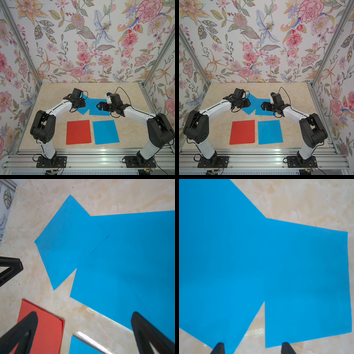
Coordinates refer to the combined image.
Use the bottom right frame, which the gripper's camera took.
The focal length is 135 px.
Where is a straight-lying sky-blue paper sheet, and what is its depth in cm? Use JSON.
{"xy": [306, 281], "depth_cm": 23.6}
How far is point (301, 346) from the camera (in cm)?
22.4
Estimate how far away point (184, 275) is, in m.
0.170
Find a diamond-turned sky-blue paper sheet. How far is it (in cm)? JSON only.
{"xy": [179, 250], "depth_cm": 17.0}
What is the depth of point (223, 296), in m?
0.185
